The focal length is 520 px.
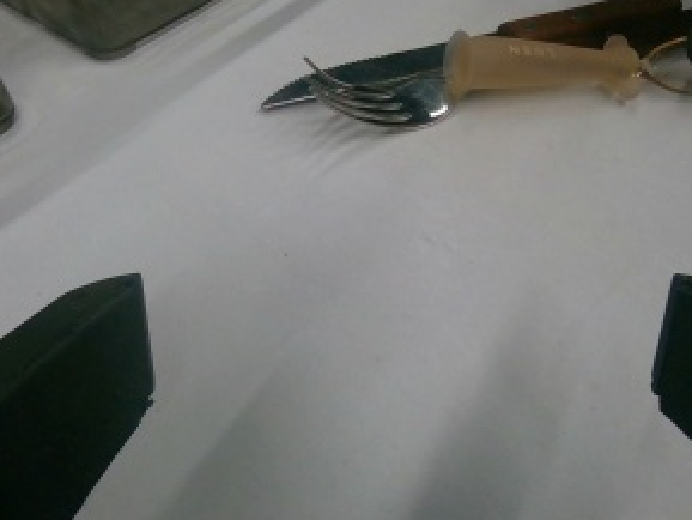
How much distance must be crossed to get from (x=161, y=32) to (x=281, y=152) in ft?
0.258

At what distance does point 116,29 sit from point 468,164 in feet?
0.434

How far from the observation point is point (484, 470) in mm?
119

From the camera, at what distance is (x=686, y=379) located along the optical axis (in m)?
0.072

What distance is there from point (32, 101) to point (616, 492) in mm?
207

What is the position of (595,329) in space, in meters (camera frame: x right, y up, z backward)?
(0.069, -0.019, -0.143)

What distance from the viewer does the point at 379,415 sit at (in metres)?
0.124

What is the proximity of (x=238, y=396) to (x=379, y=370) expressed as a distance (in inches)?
1.38

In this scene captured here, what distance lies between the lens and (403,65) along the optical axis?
198mm

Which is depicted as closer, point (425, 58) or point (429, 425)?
point (429, 425)

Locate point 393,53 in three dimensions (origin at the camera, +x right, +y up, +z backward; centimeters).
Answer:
(1.9, 8.0, -20.1)

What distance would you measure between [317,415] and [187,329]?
0.130 feet

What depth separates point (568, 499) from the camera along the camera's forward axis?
11.7 centimetres

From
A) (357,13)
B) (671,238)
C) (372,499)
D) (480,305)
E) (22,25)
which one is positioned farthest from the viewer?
(357,13)

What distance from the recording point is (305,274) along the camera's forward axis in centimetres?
14.5

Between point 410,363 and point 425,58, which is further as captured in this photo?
point 425,58

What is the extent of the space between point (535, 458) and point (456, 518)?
0.024 metres

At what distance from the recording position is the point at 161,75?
7.46 inches

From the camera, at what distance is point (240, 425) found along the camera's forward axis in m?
0.120

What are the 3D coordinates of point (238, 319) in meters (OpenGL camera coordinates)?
(-0.028, -0.016, -0.136)

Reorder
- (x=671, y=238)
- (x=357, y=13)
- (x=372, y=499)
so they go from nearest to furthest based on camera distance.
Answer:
(x=372, y=499) < (x=671, y=238) < (x=357, y=13)

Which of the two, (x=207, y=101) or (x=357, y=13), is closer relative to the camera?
(x=207, y=101)

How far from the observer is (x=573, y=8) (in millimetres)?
225
